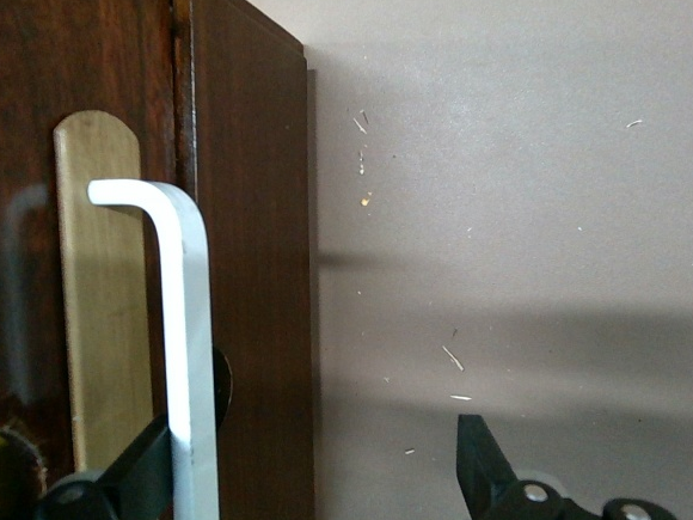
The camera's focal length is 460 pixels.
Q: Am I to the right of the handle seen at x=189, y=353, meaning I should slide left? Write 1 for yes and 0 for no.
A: 1
